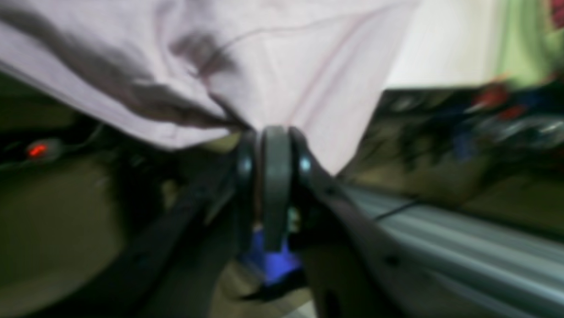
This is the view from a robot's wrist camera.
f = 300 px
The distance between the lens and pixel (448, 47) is 40.9 centimeters.
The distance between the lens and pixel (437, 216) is 23.8 centimeters.
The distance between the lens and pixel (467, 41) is 44.2 centimeters.
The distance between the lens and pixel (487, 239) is 21.4 centimeters.
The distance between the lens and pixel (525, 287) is 18.1 centimeters.
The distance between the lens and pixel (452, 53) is 41.9 centimeters.
